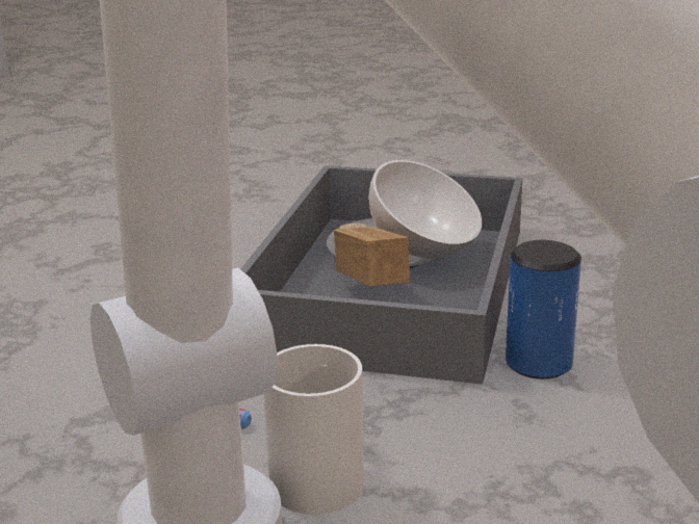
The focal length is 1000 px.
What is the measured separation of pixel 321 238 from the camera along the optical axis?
50.70 inches

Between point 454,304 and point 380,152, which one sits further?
point 380,152

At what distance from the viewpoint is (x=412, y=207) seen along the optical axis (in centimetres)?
123.6

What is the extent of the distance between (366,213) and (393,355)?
38.8 cm

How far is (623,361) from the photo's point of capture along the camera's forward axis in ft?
0.891

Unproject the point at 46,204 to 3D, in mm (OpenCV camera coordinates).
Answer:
(-432, -82, 1430)

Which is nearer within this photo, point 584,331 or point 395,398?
point 395,398

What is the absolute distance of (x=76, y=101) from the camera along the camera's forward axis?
1.926 metres

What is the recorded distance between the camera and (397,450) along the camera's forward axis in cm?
87.0

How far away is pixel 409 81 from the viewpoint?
2003mm

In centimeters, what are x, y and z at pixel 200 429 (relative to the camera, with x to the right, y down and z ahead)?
(-10.2, 11.5, 68.8)

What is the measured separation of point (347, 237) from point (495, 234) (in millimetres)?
274

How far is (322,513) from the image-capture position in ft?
2.608

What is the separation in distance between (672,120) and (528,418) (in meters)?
0.680

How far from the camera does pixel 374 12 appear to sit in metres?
2.654

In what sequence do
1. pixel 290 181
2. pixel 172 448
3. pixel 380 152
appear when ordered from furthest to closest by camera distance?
pixel 380 152 > pixel 290 181 > pixel 172 448

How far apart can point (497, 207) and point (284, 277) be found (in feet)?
0.996
